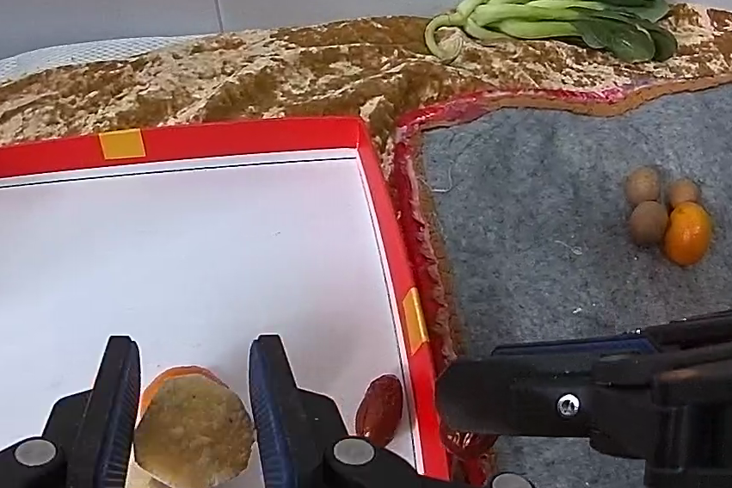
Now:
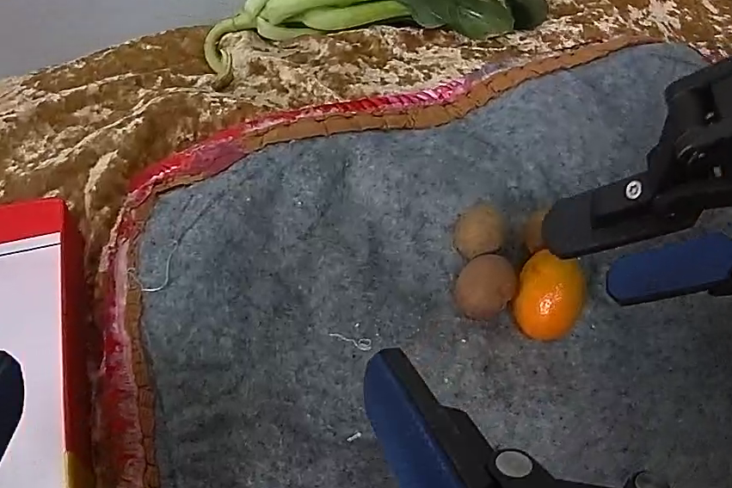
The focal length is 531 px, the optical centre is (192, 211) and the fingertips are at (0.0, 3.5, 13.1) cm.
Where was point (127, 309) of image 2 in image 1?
[422, 203]
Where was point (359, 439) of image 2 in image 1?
[580, 312]
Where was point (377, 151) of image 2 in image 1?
[573, 124]
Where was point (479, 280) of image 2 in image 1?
[647, 215]
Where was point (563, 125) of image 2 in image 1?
[690, 127]
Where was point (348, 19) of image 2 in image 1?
[535, 31]
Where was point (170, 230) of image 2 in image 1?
[445, 153]
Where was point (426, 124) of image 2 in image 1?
[599, 114]
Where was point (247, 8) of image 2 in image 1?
[459, 9]
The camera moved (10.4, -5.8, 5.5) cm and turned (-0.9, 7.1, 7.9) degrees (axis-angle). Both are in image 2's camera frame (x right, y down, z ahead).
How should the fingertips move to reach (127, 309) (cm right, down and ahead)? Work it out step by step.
Same point in image 1: (422, 203)
Lens distortion: too large to triangulate
Depth ≈ 20.0 cm
Right of the camera = (x − centre x) × depth / focal length = (127 − 192) × 20.0 / 531 = -2.4 cm
Down from the camera = (y − centre y) × depth / focal length = (309 − 211) × 20.0 / 531 = 3.7 cm
From the fingertips = (right, down, depth) − fingertips = (-2.4, 3.7, 20.0) − (0.0, 3.5, 13.1) = (-2.4, 0.2, 6.9) cm
If I closed now, would that point be between the fingertips? no
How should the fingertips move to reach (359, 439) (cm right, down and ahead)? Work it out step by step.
Same point in image 1: (580, 312)
Lens distortion: large, but it has little effect on this depth
With the camera's turn undone = (580, 312) rotated by (0.9, -7.1, -7.9) degrees = (495, 250)
Parallax in y = 250 − 439 = -189 px
Pixels from centre = 250 − 211 = 39 px
Depth = (focal length × move down − pixels from centre × move ahead) / parallax = (531 × (-5.8) − 39 × 5.5) / (-189) = (-3079.8 − 214.5) / (-189) = -3294.3 / (-189) = 17.4 cm
Right of the camera ≈ 6.1 cm
Down from the camera ≈ 8.3 cm
From the fingertips = (right, down, depth) − fingertips = (6.1, 8.3, 17.4) − (0.0, 3.5, 13.1) = (6.1, 4.8, 4.3) cm
If I closed now, would that point be between the fingertips? no
